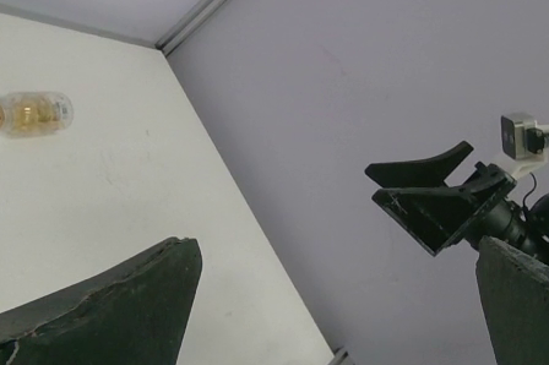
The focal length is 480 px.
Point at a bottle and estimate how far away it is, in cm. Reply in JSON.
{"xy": [27, 113], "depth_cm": 58.0}
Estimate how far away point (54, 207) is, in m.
0.582
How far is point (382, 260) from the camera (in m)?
0.902
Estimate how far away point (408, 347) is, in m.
0.899
